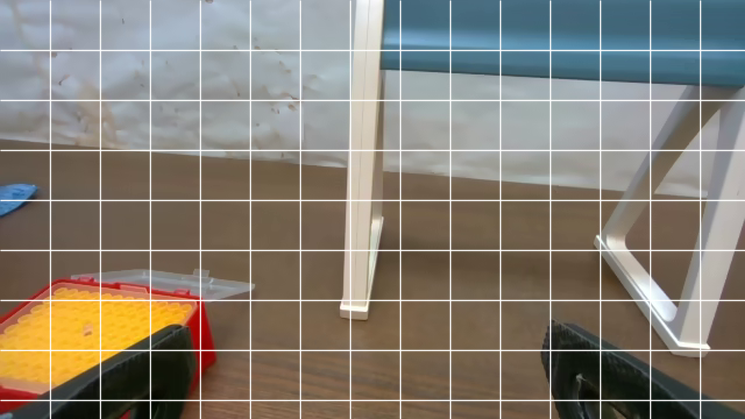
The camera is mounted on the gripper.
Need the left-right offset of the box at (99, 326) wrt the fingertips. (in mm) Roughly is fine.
left 188 millimetres
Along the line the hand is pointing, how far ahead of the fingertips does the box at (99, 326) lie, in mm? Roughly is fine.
about 115 millimetres
